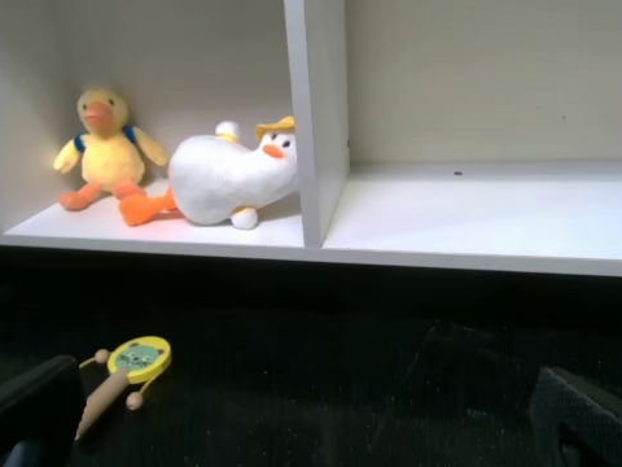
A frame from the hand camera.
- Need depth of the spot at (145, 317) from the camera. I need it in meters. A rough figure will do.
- About 0.40m.
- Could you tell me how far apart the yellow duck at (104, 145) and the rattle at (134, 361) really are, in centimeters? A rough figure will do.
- About 23cm.
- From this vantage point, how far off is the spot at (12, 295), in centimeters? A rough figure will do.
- About 45cm.
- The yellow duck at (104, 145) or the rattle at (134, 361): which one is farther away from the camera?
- The yellow duck.
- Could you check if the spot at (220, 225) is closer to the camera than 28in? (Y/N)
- Y.
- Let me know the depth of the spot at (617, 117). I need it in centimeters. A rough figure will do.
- About 43cm.
